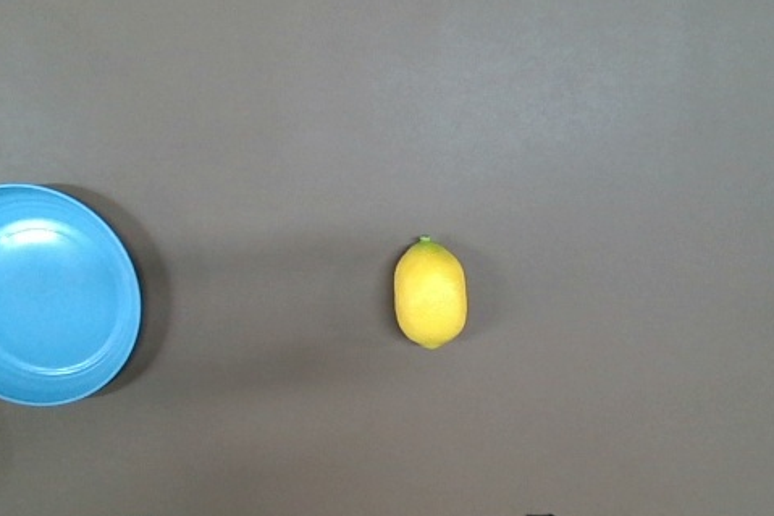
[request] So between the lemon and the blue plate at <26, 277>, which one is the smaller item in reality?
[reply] lemon
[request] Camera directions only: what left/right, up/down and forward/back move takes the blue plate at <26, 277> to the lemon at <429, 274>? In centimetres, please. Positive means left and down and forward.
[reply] (-35.9, -0.1, -5.8)
